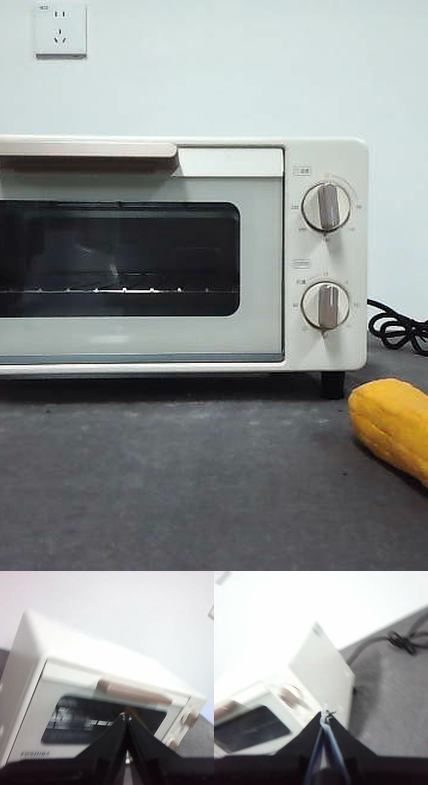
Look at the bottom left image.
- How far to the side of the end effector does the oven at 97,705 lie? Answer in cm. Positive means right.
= -4.6
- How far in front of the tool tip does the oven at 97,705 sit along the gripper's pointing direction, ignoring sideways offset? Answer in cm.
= 16.4
